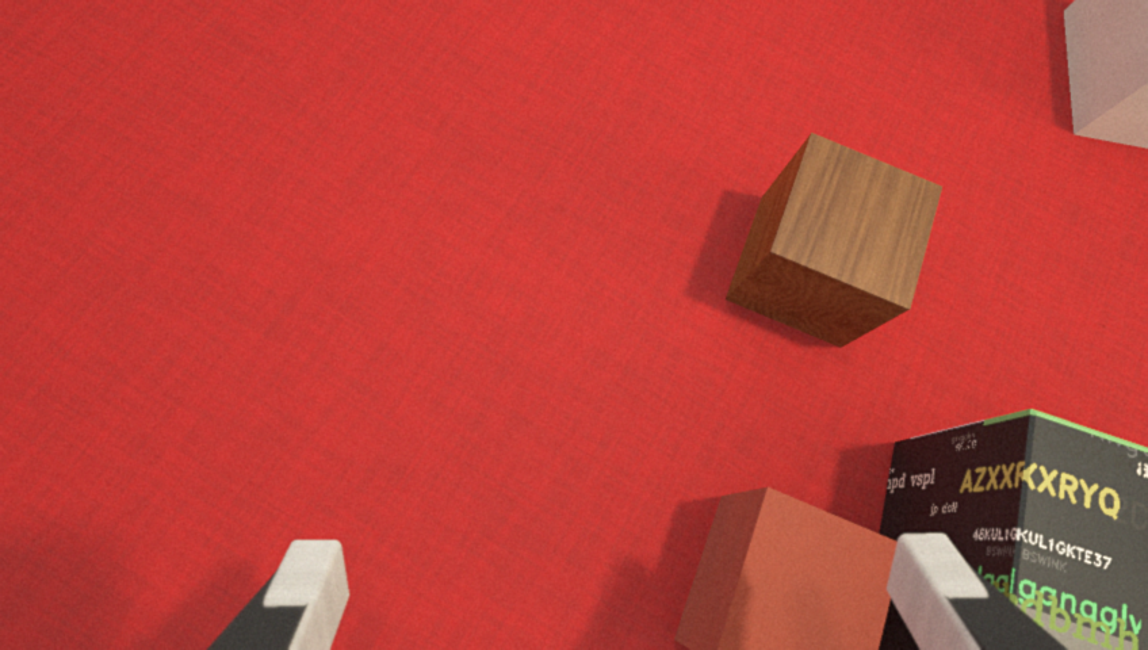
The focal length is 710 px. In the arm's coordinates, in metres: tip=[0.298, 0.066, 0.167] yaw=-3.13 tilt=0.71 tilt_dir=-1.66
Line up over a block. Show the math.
Block: at (787, 578)
Where the gripper would land if lowered straight down: (572, 554)
Error right in the image ≈ 0.046 m
Error up in the image ≈ -0.005 m
Image right, in the arm's axes = (cos(yaw), sin(yaw)) = (cos(-3.13), sin(-3.13)) = (-1.000, -0.012)
Image up, in the arm's axes = (-sin(yaw), cos(yaw)) = (0.012, -1.000)
Move = error right * image right + error up * image up = 0.046 * (-1.000, -0.012) + (-0.005) * (0.012, -1.000) = (-0.046, 0.004) m
New position = tip + move = (0.298, 0.066) + (-0.046, 0.004) = (0.252, 0.070) m
Length of the move = sqrt((-0.046)^2 + 0.004^2) = 0.046 m
Already lined up (within 0.02 m)? 0.046 >= 0.02, so no
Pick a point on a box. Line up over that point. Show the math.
Box: at (1033, 522)
Where the gripper would land if lowered straight down: (572, 554)
Error right in the image ≈ 0.093 m
Error up in the image ≈ 0.007 m
Image right, in the arm's axes = (cos(yaw), sin(yaw)) = (cos(-3.13), sin(-3.13)) = (-1.000, -0.012)
Image up, in the arm's axes = (-sin(yaw), cos(yaw)) = (0.012, -1.000)
Move = error right * image right + error up * image up = 0.093 * (-1.000, -0.012) + 0.007 * (0.012, -1.000) = (-0.093, -0.008) m
New position = tip + move = (0.298, 0.066) + (-0.093, -0.008) = (0.205, 0.058) m
Length of the move = sqrt((-0.093)^2 + (-0.008)^2) = 0.093 m
Already lined up (within 0.02 m)? 0.093 >= 0.02, so no
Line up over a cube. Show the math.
Cube: at (835, 243)
Where the gripper would land if lowered straight down: (572, 554)
Error right in the image ≈ 0.067 m
Error up in the image ≈ 0.079 m
Image right, in the arm's axes = (cos(yaw), sin(yaw)) = (cos(-3.13), sin(-3.13)) = (-1.000, -0.012)
Image up, in the arm's axes = (-sin(yaw), cos(yaw)) = (0.012, -1.000)
Move = error right * image right + error up * image up = 0.067 * (-1.000, -0.012) + 0.079 * (0.012, -1.000) = (-0.066, -0.080) m
New position = tip + move = (0.298, 0.066) + (-0.066, -0.080) = (0.232, -0.014) m
Length of the move = sqrt((-0.066)^2 + (-0.080)^2) = 0.104 m
Already lined up (within 0.02 m)? 0.104 >= 0.02, so no
